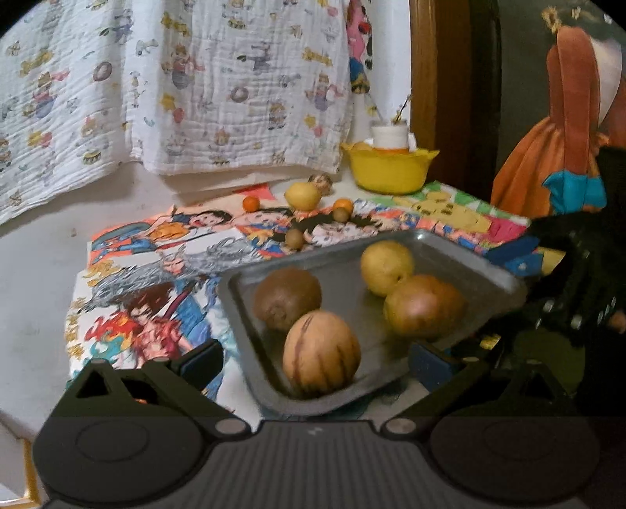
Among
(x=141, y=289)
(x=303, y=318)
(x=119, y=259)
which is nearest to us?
(x=303, y=318)

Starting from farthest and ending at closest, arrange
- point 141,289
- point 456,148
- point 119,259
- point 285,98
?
point 456,148, point 285,98, point 119,259, point 141,289

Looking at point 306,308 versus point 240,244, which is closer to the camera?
point 306,308

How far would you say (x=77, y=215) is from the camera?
390mm

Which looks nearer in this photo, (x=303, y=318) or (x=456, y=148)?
(x=303, y=318)

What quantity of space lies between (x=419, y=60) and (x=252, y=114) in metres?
0.451

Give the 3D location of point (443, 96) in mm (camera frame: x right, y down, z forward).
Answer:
(322, -444, 587)

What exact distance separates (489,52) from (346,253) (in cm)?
78.2

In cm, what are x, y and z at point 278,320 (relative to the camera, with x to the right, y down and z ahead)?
(-2.9, 3.7, 21.6)

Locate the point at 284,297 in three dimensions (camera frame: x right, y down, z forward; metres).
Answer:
(-0.025, 0.020, 0.220)

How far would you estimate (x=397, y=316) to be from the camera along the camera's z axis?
21.0 centimetres

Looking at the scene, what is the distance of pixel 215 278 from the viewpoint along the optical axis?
31.6cm

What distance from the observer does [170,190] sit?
1.534 ft

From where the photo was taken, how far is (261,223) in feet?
1.530

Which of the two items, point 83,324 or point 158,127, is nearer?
point 83,324

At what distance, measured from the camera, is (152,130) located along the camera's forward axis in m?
0.365

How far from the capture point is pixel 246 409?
17.8 cm

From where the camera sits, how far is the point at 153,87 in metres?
0.331

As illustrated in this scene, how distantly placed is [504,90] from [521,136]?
0.143 metres

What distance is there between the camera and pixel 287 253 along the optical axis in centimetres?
37.7

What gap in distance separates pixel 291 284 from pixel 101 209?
0.437 metres

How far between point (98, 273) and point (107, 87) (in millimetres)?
310

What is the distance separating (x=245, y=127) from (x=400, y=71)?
466mm
